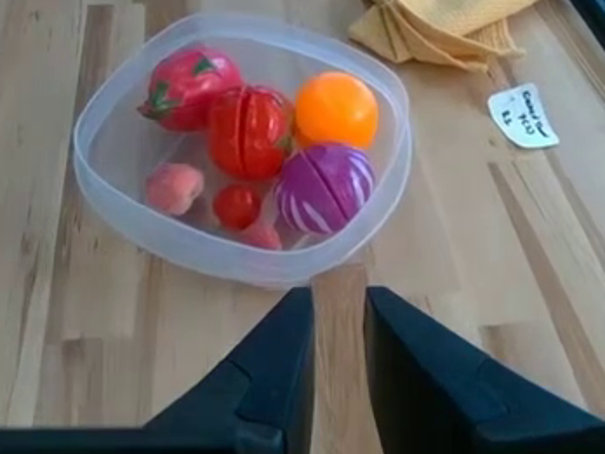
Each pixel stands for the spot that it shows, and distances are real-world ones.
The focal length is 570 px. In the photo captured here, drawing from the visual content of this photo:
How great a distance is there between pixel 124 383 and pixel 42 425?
0.129 feet

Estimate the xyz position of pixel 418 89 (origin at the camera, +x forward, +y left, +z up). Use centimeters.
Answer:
(41.5, -8.5, 10.1)

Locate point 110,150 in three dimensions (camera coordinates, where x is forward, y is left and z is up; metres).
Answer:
(0.354, 0.122, 0.049)

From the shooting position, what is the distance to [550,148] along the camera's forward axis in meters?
0.392

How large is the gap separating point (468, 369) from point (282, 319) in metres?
0.030

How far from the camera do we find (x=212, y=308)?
0.298m

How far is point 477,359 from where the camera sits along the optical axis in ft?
0.246

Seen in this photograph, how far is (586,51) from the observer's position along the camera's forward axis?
0.461 metres

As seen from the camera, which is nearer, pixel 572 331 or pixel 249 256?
pixel 249 256

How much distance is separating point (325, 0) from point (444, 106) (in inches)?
5.74

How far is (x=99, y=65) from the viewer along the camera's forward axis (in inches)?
15.67

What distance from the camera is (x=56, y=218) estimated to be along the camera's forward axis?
0.321 m

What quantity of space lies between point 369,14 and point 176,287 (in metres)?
0.271

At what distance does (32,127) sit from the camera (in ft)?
1.176

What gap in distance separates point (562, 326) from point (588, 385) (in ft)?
0.110

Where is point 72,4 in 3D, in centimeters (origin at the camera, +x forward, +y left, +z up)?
(43.7, 18.2, 17.6)

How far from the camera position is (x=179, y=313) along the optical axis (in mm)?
294

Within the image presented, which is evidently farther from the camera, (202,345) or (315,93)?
(315,93)

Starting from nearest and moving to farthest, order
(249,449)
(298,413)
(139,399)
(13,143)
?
(249,449) < (298,413) < (139,399) < (13,143)

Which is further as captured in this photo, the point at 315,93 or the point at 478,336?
the point at 315,93

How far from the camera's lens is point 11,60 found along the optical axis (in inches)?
15.49

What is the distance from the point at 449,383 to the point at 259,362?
2.4 centimetres

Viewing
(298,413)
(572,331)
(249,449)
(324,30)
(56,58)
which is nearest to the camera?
(249,449)
